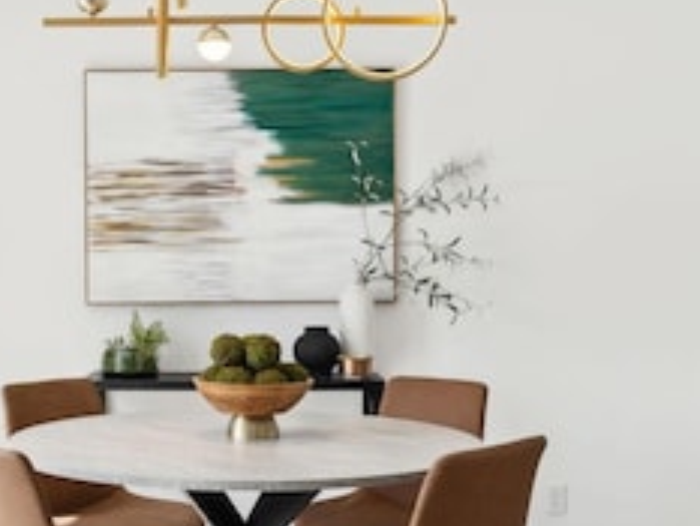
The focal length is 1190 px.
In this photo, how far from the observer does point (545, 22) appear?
4.99m

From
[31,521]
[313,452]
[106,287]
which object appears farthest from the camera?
[106,287]

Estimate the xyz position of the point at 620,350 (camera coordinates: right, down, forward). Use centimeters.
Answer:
(110, 36, 500)

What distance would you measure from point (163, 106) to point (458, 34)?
1242 mm

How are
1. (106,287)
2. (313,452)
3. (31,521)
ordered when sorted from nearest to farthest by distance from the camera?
(31,521), (313,452), (106,287)

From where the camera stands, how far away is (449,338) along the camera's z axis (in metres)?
4.94

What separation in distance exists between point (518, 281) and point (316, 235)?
85 centimetres

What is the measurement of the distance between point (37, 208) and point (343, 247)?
126 cm

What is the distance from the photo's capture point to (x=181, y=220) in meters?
4.82

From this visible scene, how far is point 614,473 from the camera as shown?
500 centimetres

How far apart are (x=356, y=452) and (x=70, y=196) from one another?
2.37m

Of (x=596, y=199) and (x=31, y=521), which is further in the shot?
(x=596, y=199)

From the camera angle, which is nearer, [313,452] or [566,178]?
[313,452]

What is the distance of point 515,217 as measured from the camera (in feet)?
16.3

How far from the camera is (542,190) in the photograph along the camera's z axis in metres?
4.98

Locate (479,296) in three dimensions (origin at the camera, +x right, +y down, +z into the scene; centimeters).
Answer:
(52, 14, 495)

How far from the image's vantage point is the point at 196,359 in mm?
4865

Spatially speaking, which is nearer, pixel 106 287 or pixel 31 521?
pixel 31 521

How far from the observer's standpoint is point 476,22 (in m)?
4.96

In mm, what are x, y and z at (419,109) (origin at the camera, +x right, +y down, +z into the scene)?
(276, -628, 4940)

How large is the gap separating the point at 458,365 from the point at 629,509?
919mm

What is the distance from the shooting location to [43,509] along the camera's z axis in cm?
236

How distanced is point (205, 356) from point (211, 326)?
0.42ft
